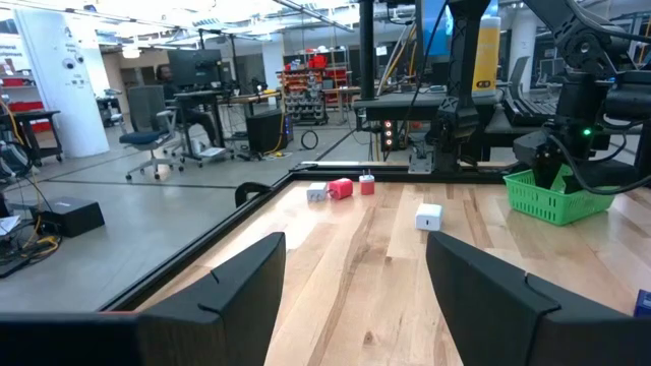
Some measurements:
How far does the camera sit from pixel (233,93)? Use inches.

169.9 inches.

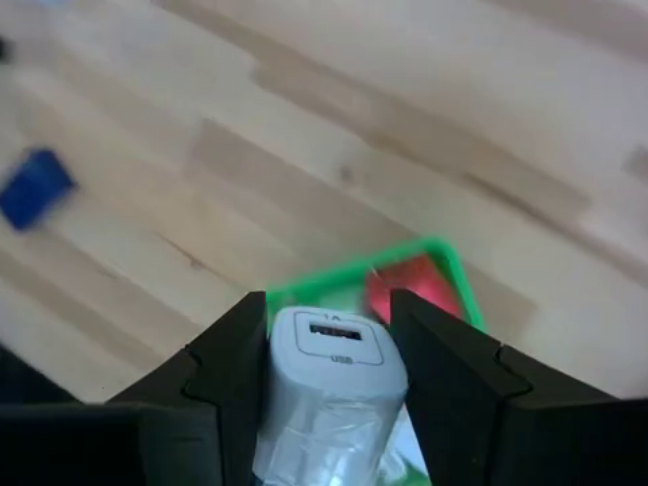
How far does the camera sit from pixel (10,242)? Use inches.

13.1 inches.

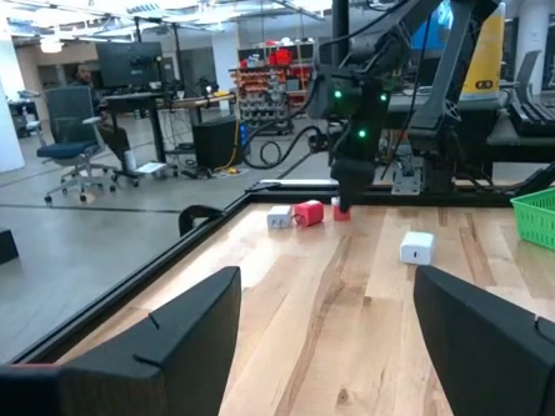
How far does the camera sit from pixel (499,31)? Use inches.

34.6 inches.

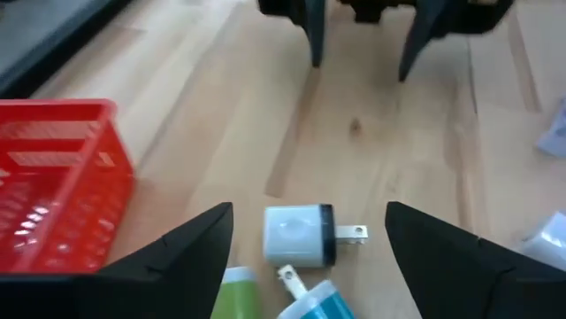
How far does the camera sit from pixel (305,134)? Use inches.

8.1 inches.

